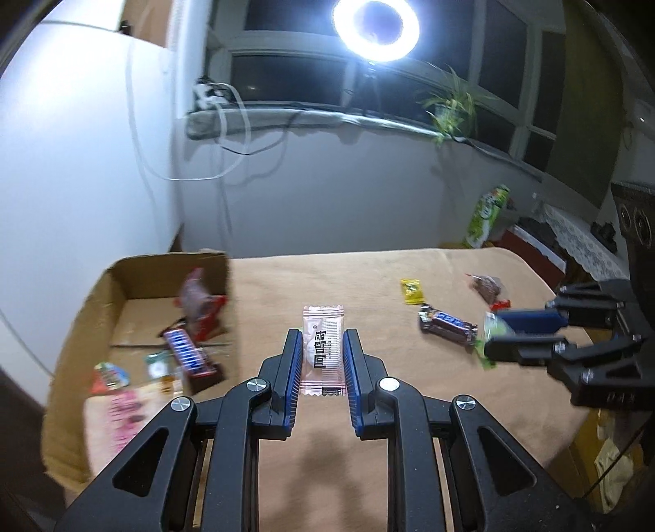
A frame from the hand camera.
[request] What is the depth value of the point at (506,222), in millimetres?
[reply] 820 millimetres.
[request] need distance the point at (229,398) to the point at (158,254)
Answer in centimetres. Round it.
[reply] 24 centimetres.
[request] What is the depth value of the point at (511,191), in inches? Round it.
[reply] 34 inches.
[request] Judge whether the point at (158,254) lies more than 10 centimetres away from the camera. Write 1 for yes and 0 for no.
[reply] 1
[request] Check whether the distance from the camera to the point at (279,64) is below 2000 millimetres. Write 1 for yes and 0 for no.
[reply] 1
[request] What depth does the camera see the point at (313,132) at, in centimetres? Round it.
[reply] 61 centimetres.
